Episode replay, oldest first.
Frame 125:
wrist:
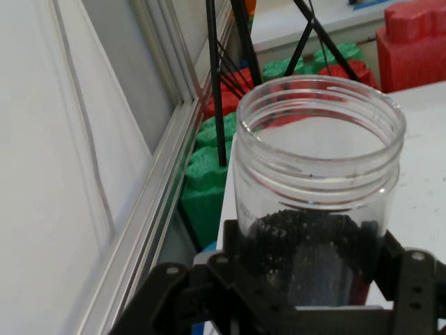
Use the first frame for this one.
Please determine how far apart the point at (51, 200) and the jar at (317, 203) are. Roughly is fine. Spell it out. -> Five hundred thirty-four millimetres
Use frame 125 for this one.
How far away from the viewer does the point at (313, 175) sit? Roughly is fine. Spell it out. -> One hundred thirty-one millimetres
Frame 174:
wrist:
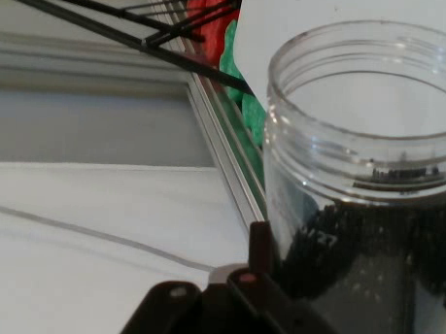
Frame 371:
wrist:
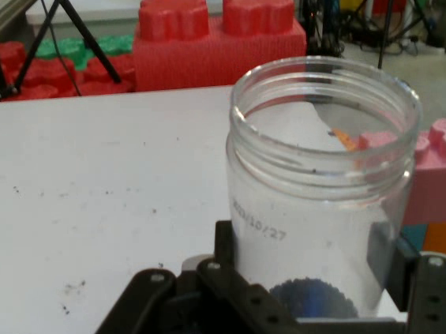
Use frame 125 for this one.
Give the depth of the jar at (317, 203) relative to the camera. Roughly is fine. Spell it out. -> One hundred thirty-five millimetres
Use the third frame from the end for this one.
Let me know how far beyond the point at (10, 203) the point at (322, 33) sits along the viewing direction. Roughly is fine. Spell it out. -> Three hundred seventy-two millimetres
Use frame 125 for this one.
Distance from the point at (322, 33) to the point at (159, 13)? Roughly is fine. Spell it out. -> Three hundred ninety-seven millimetres
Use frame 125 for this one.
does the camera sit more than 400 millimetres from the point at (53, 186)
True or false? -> True
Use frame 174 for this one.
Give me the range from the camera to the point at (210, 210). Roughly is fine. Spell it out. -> Eight hundred sixty-four millimetres
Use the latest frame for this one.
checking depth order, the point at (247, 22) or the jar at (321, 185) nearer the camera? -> The jar at (321, 185)
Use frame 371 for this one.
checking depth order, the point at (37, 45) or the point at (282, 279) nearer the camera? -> The point at (282, 279)
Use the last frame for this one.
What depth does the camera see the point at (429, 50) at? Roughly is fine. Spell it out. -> Two thousand four hundred thirty-five millimetres
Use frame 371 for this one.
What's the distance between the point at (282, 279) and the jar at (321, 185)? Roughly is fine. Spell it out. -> Forty millimetres
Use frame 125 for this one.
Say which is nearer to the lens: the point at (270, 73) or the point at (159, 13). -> The point at (159, 13)
